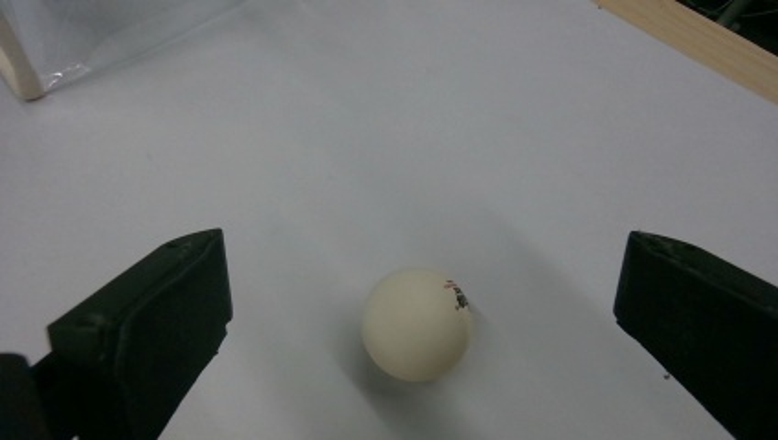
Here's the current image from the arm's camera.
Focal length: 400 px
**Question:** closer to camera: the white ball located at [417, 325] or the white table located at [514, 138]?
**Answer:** white ball

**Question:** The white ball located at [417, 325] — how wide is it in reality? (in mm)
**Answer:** 37

